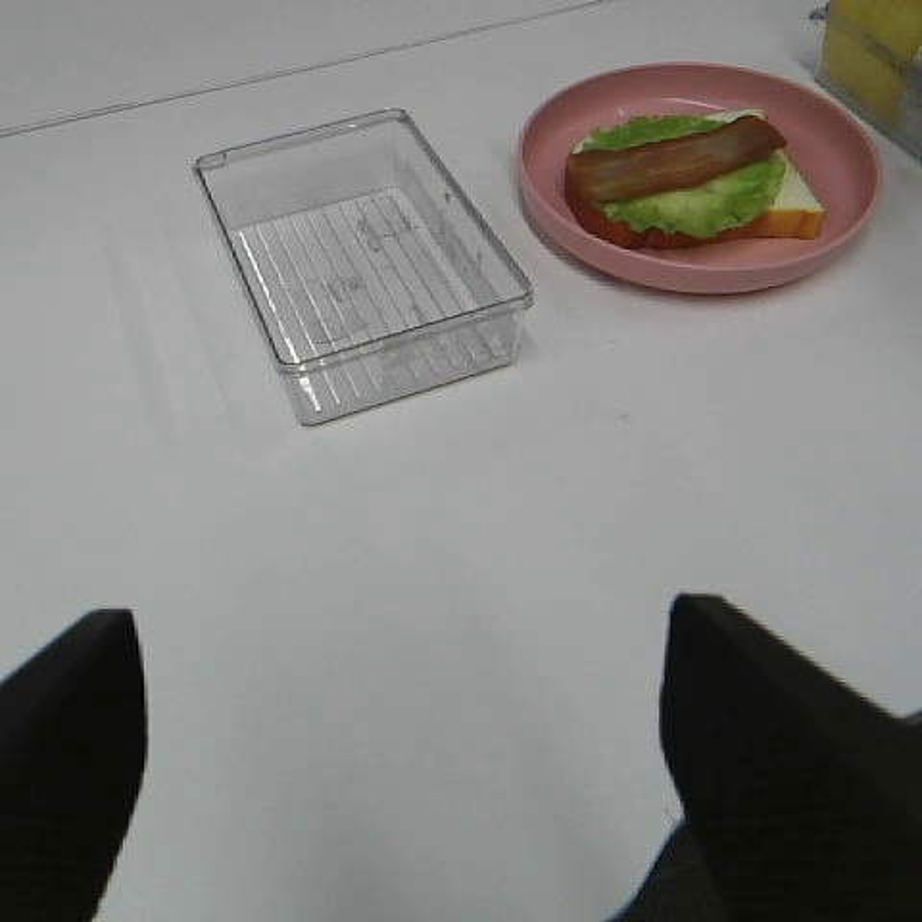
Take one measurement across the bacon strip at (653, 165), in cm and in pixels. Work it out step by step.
Physical size ~ 12.7 cm
Edge pixels: (570, 184), (782, 137)
Size in the image = sqrt((782 - 570)**2 + (184 - 137)**2) = 217 px
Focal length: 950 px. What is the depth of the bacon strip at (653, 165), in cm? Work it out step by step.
Distance = focal length * physical size / size in the image = 950 * 12.7 / 217 = 55.6 cm
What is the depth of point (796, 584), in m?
0.405
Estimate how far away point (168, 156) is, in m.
0.639
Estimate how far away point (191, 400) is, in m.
0.491
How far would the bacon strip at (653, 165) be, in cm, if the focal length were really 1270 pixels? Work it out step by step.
Distance = focal length * physical size / size in the image = 1270 * 12.7 / 217 = 74.3 cm
